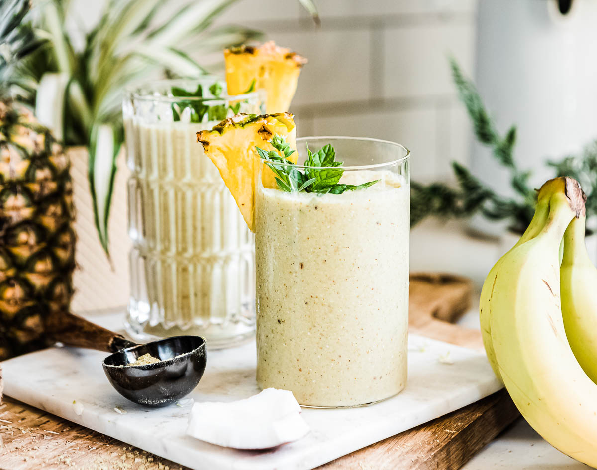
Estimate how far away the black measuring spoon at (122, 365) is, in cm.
62.6
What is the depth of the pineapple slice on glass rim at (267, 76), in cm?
70.8
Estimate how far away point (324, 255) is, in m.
0.62
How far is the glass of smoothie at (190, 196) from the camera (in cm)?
71.6
